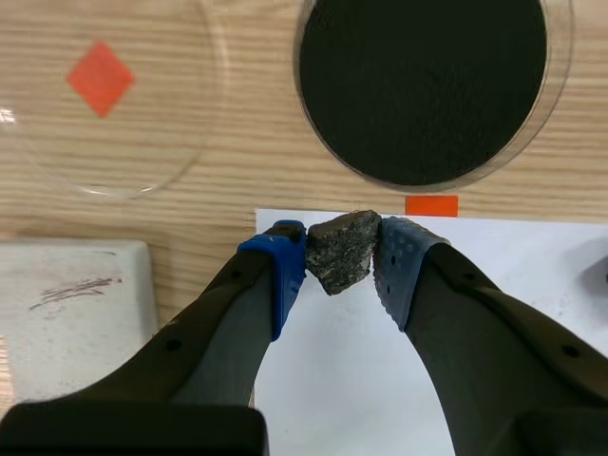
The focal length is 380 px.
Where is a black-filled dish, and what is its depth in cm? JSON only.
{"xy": [557, 85], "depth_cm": 13.1}
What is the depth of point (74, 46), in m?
0.136
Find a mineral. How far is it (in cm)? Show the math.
Pixel: (342, 251)
Endpoints: (305, 266), (376, 242)
Apparent size = √((376 − 305)² + (266 − 242)²) = 75 px
True size ≈ 2.9 cm
Depth = focal length × true size ÷ apparent size = 380 × 2.9 ÷ 75 = 14.7 cm
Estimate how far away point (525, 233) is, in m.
0.143
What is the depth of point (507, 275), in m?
0.147
